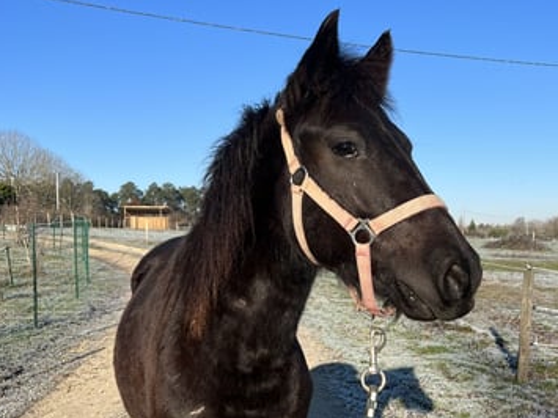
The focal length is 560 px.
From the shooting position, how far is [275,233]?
2.30m

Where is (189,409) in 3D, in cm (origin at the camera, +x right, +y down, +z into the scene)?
(-38, 87, 232)

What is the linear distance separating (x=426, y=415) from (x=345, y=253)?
5116mm

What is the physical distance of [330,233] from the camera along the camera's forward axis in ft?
6.79

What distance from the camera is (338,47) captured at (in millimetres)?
2324

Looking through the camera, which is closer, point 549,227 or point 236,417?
point 236,417

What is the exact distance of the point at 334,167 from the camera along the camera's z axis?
2.11 metres

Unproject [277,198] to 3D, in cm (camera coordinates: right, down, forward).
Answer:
(0, -3, 229)

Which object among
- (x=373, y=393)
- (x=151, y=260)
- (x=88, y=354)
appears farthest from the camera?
(x=88, y=354)

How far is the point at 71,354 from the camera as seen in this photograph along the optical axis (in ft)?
30.3

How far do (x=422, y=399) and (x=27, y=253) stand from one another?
15.9 m

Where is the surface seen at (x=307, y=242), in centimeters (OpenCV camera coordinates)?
(11, 14, 213)

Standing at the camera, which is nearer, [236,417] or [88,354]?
[236,417]

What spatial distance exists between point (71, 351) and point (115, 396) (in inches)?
110

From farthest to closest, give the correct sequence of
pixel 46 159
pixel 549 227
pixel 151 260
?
pixel 549 227 > pixel 46 159 > pixel 151 260

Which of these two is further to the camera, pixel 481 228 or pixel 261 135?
pixel 481 228

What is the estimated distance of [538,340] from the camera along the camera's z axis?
10390 millimetres

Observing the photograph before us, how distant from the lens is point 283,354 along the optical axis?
237 cm

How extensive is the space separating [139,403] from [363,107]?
6.79ft

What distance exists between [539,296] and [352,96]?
1561 centimetres

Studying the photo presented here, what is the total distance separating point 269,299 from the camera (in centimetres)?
229

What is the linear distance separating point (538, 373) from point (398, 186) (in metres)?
7.55

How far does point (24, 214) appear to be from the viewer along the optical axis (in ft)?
40.5
